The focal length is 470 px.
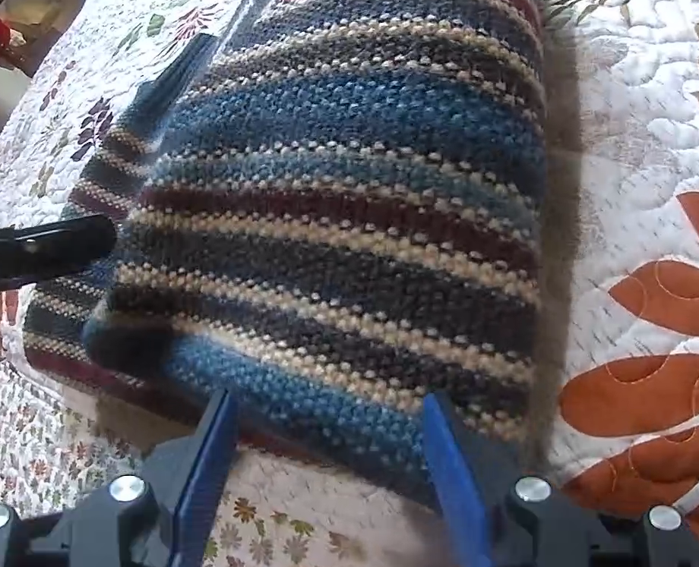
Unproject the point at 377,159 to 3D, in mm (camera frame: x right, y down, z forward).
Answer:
(9, -37, 138)

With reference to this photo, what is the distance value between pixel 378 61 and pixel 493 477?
12.7cm

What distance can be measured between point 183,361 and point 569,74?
0.704 ft

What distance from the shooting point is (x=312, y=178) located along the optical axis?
0.147 m

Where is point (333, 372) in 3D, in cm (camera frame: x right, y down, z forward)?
(-0.5, 2.6, 13.7)

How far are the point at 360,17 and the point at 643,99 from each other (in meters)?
0.131

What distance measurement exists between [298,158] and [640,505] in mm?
169

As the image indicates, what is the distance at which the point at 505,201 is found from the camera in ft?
0.434

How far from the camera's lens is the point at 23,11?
1752mm

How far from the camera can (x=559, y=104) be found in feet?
0.619

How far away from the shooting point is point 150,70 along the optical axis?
42.2cm

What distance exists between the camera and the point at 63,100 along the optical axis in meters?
0.530

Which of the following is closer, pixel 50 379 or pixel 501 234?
pixel 501 234

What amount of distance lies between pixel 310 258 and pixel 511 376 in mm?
71

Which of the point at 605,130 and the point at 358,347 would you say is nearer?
the point at 358,347

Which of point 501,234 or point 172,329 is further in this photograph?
point 172,329

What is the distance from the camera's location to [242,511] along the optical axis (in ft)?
0.677

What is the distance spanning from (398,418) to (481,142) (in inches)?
3.31

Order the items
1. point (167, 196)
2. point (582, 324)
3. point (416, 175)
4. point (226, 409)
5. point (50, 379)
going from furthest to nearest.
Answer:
point (50, 379) > point (167, 196) > point (582, 324) > point (416, 175) > point (226, 409)

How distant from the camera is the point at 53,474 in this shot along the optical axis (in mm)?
274

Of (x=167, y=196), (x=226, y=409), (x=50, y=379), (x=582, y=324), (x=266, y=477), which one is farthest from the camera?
(x=50, y=379)

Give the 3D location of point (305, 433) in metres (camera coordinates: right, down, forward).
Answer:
(-0.013, 0.045, 0.135)

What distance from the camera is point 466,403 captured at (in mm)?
126
